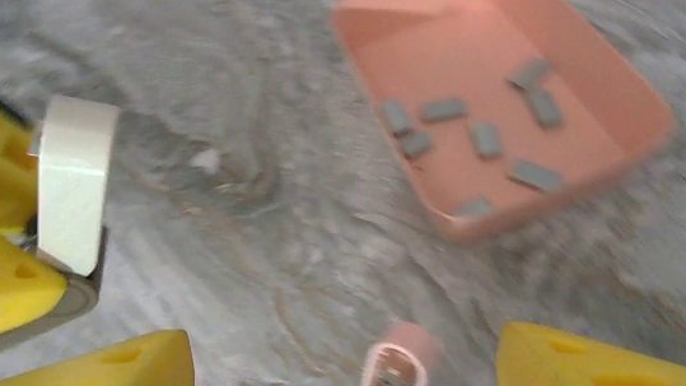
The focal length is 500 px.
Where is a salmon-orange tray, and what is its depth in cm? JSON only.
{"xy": [490, 4], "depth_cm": 35.9}
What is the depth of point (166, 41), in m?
0.405
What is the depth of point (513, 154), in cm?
29.1
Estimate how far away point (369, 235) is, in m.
0.280
